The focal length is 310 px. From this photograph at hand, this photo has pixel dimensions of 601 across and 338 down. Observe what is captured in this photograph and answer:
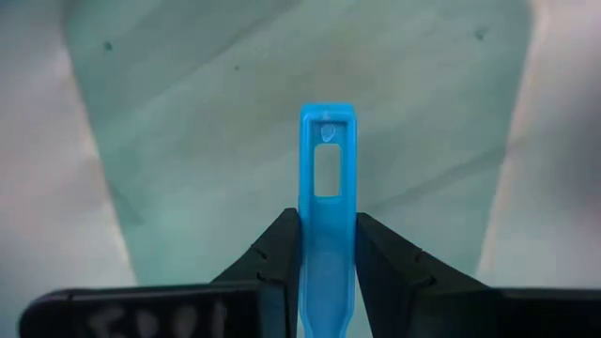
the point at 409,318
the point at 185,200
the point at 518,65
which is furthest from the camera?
the point at 185,200

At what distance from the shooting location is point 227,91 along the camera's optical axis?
131mm

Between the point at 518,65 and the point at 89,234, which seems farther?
the point at 89,234

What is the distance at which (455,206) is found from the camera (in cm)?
13.2

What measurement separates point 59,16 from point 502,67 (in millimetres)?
171

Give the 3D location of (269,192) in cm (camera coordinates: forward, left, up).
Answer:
(14.1, 1.6, -1.0)

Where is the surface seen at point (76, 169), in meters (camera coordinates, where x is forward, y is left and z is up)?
(0.137, 0.103, 0.001)

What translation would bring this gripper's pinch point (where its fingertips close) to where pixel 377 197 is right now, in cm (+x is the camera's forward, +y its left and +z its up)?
(2.3, -2.3, 0.7)

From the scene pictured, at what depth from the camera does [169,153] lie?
0.457ft

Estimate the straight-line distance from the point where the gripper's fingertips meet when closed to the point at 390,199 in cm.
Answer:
3.7

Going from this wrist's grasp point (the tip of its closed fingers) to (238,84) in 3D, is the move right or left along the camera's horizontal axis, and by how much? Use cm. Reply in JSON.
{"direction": "left", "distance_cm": 3.7}

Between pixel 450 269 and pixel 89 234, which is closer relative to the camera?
pixel 450 269

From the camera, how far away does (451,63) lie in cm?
11.5

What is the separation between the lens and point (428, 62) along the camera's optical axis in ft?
0.381

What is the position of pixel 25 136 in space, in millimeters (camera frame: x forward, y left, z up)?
(134, 124, 15)

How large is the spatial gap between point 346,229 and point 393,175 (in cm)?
4.3

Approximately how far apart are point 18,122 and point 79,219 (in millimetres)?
49

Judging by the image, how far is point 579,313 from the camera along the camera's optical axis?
36 mm

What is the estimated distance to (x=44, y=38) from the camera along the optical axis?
0.396 ft

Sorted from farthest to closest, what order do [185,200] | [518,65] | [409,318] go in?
[185,200]
[518,65]
[409,318]

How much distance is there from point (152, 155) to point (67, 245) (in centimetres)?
6.7

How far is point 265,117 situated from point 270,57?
0.025 m

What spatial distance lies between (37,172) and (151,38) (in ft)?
0.276

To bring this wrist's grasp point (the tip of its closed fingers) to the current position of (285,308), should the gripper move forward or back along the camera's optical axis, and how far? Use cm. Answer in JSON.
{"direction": "back", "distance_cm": 4.4}

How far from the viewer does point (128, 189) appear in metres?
0.141

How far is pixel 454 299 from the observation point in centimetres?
4.9
